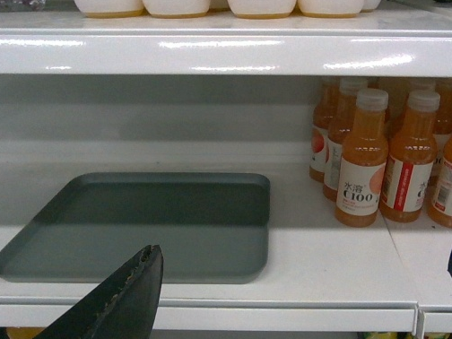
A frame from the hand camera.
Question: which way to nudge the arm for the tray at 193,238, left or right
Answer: Confirmed: left.

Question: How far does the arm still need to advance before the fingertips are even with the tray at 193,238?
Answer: About 30.8cm, forward only.

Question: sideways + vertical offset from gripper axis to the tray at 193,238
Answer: Shift 12.4cm to the left and 25.6cm down.

